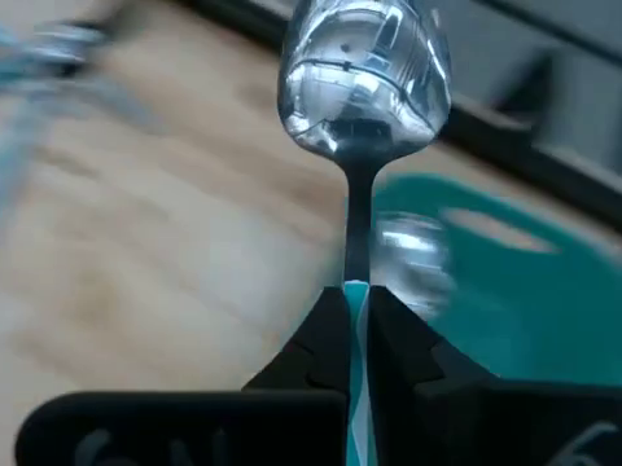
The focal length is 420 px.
Find the distance between the point at (77, 110) and the camera.
(A) 27.5 cm
(B) 13.4 cm

A

From this vantage point, how far off is the point at (257, 258)?
(A) 25.3 cm
(B) 55.4 cm
(C) 121.3 cm

A

Find the depth of the point at (95, 192).
(A) 39.6 cm
(B) 61.1 cm
(C) 25.7 cm
(D) 94.2 cm

C

Check whether the distance from the camera to the point at (103, 268) exceeds 11 cm.
(A) Yes
(B) No

A

Camera-to-point at (373, 104) range?
(A) 5.3 cm
(B) 18.2 cm
(C) 9.9 cm
(D) 2.9 cm

C

How far from the camera would you say the point at (188, 289) is?
(A) 11.2 cm
(B) 24.3 cm
(C) 5.2 cm

B

